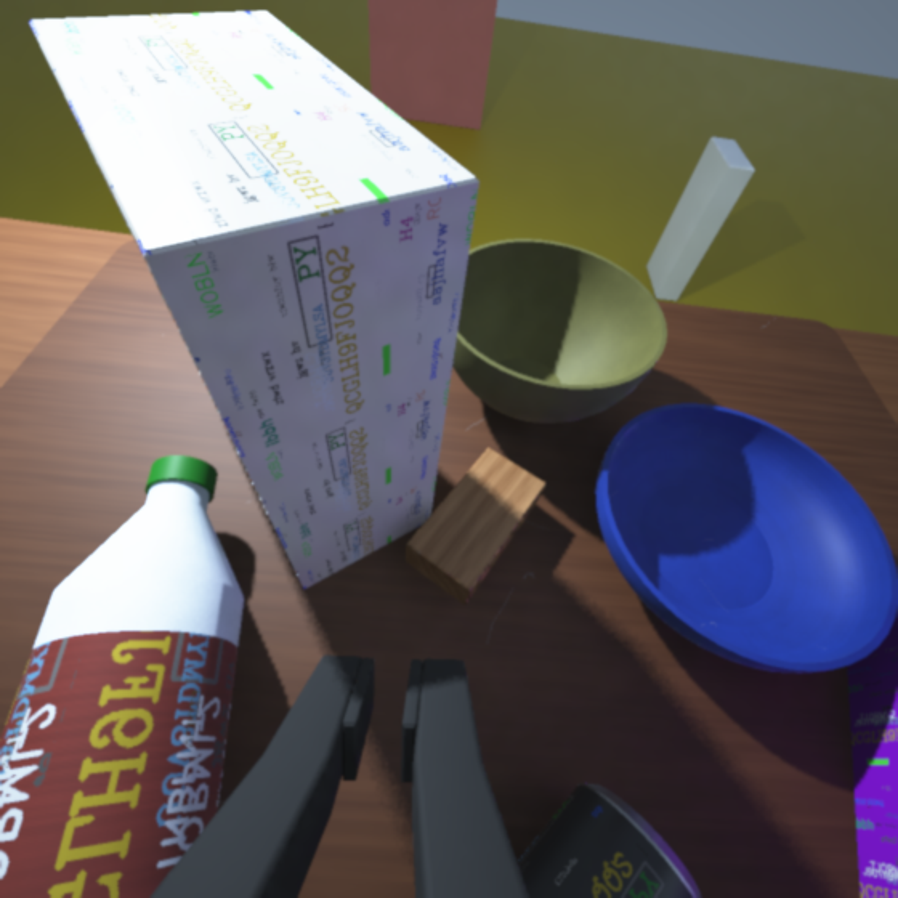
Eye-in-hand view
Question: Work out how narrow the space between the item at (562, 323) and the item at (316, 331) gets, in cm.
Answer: Roughly 4.9 centimeters

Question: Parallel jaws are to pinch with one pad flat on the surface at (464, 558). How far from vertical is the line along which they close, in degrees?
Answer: Roughly 0°

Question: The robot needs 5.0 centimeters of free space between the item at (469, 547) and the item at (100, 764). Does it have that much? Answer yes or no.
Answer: Yes

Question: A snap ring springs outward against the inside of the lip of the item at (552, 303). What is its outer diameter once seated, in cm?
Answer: Roughly 13.5 centimeters

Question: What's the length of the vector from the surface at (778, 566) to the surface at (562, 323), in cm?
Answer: Roughly 21.2 centimeters

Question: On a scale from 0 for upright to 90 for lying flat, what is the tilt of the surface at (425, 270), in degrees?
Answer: Roughly 0°

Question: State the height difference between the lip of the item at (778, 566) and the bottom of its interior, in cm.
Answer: Roughly 3.7 centimeters

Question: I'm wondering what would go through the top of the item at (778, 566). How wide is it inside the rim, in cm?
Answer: Roughly 14.9 centimeters

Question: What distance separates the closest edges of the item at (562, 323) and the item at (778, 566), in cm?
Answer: Roughly 1.4 centimeters

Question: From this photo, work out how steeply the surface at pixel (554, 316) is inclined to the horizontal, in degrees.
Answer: Roughly 53°

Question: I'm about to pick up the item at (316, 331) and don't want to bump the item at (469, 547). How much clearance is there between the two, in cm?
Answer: Roughly 0.4 centimeters

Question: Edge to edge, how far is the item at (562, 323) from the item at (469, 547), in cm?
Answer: Roughly 2.4 centimeters

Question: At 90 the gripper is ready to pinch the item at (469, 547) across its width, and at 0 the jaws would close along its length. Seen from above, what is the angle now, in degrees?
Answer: Roughly 56°

